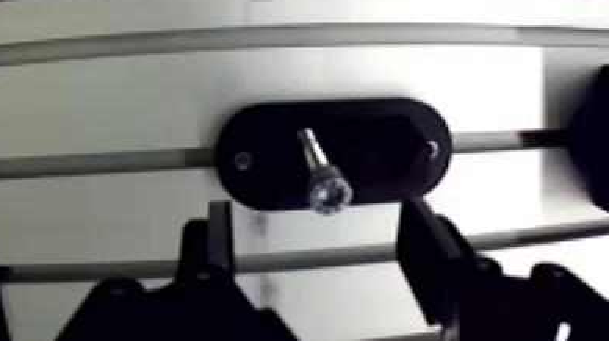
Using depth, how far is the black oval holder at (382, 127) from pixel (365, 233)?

0.052 m

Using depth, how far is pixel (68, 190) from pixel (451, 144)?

0.170 m

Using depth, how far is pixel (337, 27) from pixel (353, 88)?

0.028 m

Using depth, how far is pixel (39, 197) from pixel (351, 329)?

0.159 m

